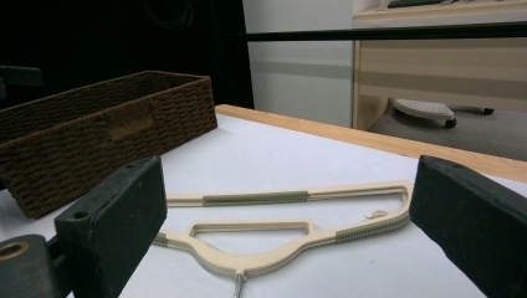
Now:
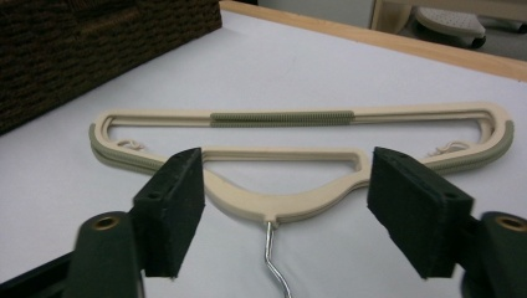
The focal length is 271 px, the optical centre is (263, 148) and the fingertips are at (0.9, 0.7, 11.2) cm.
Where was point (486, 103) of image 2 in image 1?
[404, 181]
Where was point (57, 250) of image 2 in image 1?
out of view
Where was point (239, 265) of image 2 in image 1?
out of view
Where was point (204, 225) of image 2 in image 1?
[192, 281]
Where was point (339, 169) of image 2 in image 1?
[296, 234]
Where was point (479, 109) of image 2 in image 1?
[398, 186]
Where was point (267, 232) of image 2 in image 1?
[237, 283]
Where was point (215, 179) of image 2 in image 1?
[202, 245]
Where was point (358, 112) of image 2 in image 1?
[312, 191]
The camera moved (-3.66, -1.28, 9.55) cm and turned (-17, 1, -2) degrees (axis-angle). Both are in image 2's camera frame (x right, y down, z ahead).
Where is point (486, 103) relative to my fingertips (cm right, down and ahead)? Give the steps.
Match in image 1: (404, 181)
Lens distortion: small
Corrected for the turn = (404, 181) rotated by (17, -1, 2) degrees = (399, 105)
Shift in x = 399 - 486 = -87 px
Pixels from centre = 399 - 263 = 136 px
Depth = (focal length × move right - pixels from centre × move ahead) / shift = (271 × (-3.66) - 136 × 9.55) / (-87) = (-991.86 - 1298.8) / (-87) = -2290.66 / (-87) = 26.3 cm
Right of the camera ≈ 21.9 cm
Down from the camera ≈ -4.4 cm
Offset = (right, down, depth) - fingertips = (21.9, -4.4, 26.3) - (0.9, 0.7, 11.2) = (21.0, -5.1, 15.1) cm
Between the fingers? no
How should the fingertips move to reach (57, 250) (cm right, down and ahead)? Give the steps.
Match in image 1: out of view, so can't triangulate
Depth by eye ≈ 20.9 cm
Right of the camera = (x - centre x) × depth / focal length = (57 - 263) × 20.9 / 271 = -15.9 cm
Down from the camera = (y - centre y) × depth / focal length = (250 - 148) × 20.9 / 271 = 7.9 cm
Offset = (right, down, depth) - fingertips = (-15.9, 7.9, 20.9) - (0.9, 0.7, 11.2) = (-16.8, 7.2, 9.7) cm
Between the fingers? no
